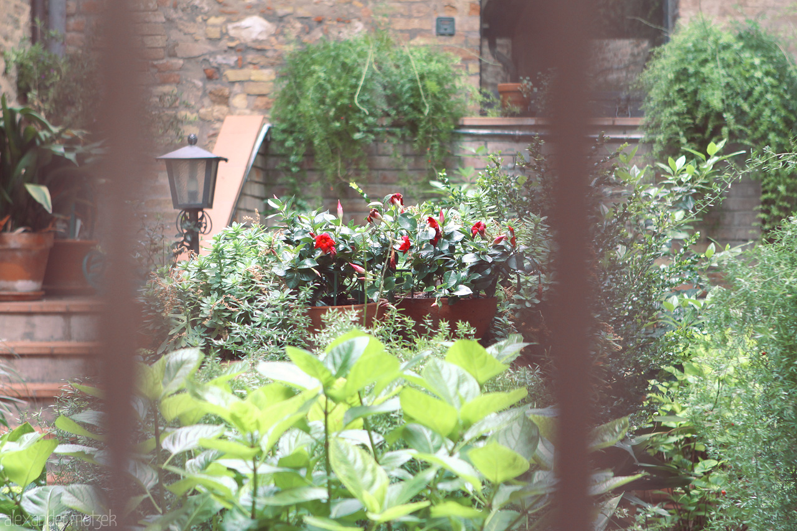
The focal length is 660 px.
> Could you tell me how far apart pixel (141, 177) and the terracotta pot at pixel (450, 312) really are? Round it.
141 centimeters
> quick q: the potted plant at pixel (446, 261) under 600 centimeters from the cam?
Yes
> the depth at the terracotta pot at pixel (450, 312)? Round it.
223 centimeters
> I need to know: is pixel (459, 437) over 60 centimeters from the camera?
Yes
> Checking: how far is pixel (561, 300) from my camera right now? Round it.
90 centimeters
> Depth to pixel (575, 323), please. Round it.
90 centimeters
